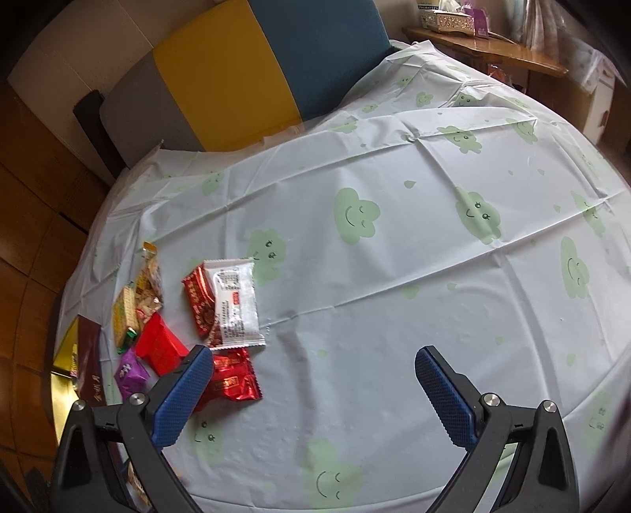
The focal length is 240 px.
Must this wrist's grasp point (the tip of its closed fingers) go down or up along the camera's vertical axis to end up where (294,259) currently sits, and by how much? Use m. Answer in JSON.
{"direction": "up", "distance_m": 0.052}

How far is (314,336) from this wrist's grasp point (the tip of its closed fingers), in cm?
6.2

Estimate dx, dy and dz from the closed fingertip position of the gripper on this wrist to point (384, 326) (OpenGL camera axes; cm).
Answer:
(5.3, -0.2, -4.7)

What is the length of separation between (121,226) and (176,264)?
0.997 feet

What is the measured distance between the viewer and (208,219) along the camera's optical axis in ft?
0.96

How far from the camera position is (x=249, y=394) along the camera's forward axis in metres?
0.18

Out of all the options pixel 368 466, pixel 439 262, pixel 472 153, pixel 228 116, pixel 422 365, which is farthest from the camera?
pixel 228 116

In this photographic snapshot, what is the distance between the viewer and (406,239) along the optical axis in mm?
201

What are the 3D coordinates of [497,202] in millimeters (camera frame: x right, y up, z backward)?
(185, 74, -184)

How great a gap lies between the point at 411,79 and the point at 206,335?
2.255 ft

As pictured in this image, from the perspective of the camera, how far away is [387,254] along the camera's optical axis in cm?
20.0

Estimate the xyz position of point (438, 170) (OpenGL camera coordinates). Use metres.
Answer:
(0.135, 0.114, -0.219)

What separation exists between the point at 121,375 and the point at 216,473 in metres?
0.15

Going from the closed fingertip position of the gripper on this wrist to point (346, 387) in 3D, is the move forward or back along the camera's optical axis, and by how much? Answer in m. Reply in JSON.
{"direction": "forward", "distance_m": 0.036}

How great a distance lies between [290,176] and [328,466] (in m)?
0.30

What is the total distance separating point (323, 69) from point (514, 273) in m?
0.77

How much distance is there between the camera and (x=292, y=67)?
54.9cm

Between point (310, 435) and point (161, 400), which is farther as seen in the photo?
point (310, 435)

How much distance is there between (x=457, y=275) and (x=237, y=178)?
299 millimetres

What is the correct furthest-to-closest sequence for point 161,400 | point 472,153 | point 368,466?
1. point 472,153
2. point 368,466
3. point 161,400

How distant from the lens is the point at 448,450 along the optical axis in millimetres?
119

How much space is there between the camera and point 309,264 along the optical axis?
22.0 centimetres

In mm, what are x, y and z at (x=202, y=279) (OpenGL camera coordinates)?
(-118, -4, -237)

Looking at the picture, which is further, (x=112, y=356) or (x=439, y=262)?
(x=112, y=356)

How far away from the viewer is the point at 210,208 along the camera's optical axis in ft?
0.99

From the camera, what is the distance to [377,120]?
0.932 feet

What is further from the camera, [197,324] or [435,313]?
[197,324]
